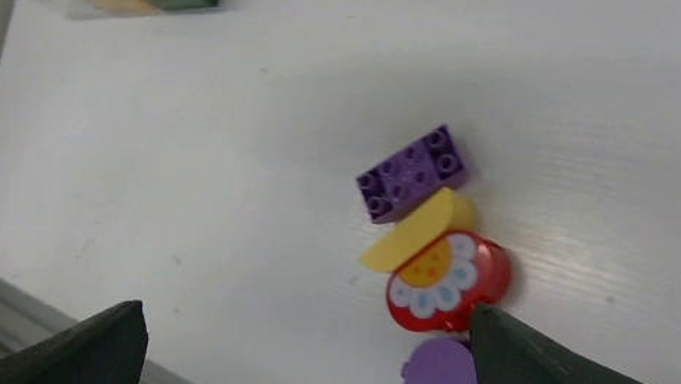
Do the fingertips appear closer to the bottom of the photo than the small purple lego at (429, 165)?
yes

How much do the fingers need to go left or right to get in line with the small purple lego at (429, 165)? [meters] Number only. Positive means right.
0.061

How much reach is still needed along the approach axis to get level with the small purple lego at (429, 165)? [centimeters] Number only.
15.8

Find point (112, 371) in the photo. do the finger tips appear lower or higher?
higher

